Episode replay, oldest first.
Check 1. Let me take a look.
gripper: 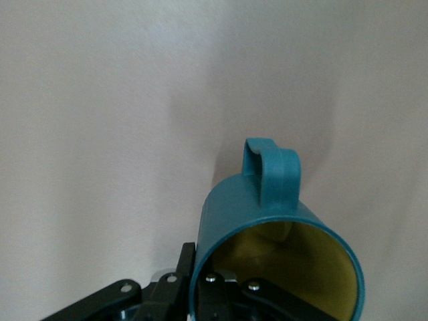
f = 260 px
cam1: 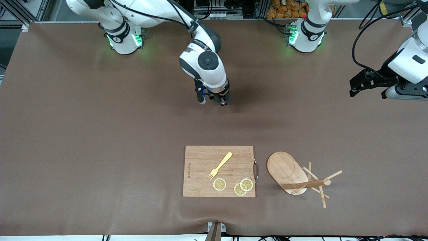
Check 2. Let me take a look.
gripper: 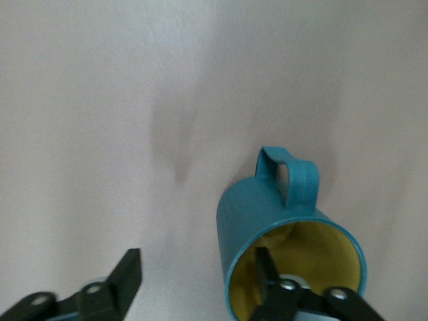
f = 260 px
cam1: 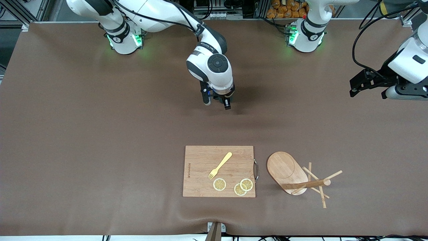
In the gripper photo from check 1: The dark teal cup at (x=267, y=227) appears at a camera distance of 0.201 metres.
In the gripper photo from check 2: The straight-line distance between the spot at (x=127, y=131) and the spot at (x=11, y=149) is 0.092 metres.
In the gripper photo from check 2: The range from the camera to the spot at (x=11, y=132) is 0.200 metres.
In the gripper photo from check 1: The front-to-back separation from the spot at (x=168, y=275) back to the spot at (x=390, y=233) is 0.122 metres.
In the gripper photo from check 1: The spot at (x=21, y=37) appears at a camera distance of 0.189 metres.
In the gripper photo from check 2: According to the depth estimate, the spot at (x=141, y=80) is 0.200 metres from the camera.
